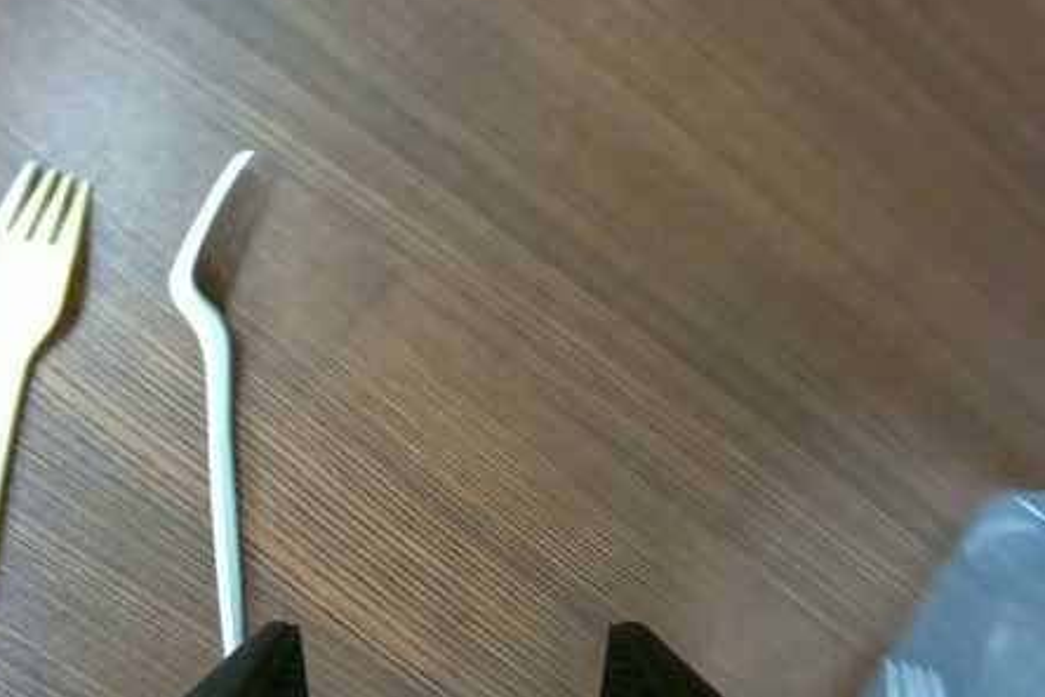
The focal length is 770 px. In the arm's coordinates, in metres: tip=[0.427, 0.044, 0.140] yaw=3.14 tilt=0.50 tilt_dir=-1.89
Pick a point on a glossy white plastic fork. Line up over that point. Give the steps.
Glossy white plastic fork: pixel (208, 323)
Where the gripper would land: (377, 499)
Gap right in the image ≈ -0.053 m
Gap up in the image ≈ 0.055 m
Image right, in the arm's axes = (cos(yaw), sin(yaw)) = (cos(3.14), sin(3.14)) = (-1.000, 0.002)
Image up, in the arm's axes = (-sin(yaw), cos(yaw)) = (-0.002, -1.000)
Move = gap right × image right + gap up × image up = -0.053 × (-1.000, 0.002) + 0.055 × (-0.002, -1.000) = (0.053, -0.055) m
New position = tip + move = (0.427, 0.044) + (0.053, -0.055) = (0.480, -0.011) m
Distance to move = √(0.053² + (-0.055)²) = 0.076 m
Lined up before the move (within 0.02 m)? 0.076 ≥ 0.02, so no
